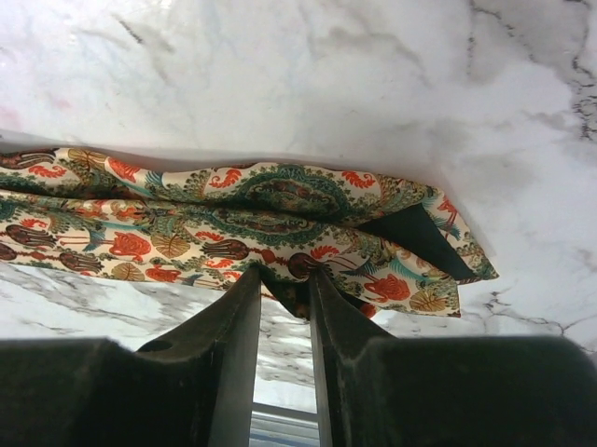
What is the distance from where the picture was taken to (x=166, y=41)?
0.10 metres

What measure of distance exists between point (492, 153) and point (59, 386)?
0.12 m

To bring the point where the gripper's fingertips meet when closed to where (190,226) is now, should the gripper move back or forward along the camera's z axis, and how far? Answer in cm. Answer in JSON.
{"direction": "back", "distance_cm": 1.9}

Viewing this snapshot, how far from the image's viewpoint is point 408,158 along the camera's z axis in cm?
11.8

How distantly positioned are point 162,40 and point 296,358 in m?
0.19

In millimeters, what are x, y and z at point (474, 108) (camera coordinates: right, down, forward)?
(50, -34, 105)

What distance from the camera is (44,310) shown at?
0.677 feet

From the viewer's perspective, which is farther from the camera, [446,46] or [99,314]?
[99,314]

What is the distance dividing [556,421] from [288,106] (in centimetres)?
9.6

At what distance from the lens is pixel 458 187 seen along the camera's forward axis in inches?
4.93

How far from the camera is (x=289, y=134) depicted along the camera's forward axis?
0.375 ft

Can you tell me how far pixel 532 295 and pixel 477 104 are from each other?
0.11m

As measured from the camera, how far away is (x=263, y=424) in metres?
0.33

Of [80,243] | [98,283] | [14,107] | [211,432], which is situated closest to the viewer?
[211,432]

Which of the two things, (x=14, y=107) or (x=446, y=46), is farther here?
(x=14, y=107)

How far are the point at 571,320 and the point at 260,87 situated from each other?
0.19 m

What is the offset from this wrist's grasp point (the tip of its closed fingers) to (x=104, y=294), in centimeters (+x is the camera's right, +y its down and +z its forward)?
(-9.6, 1.7, 4.1)

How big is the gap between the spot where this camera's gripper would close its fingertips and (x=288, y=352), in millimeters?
96

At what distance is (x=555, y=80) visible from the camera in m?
0.10

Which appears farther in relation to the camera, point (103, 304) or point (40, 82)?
point (103, 304)

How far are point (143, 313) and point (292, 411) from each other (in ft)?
0.56

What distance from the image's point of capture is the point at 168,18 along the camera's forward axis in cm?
9.2

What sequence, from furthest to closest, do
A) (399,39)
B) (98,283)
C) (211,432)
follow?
(98,283) → (399,39) → (211,432)

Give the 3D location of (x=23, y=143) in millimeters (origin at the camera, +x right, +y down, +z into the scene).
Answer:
(-94, -28, 123)

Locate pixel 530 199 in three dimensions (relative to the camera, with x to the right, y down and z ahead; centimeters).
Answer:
(8.0, -0.9, 12.7)

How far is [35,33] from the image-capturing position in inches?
3.81

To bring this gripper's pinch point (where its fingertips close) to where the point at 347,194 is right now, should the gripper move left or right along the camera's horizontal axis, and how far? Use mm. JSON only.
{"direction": "right", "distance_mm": 21}
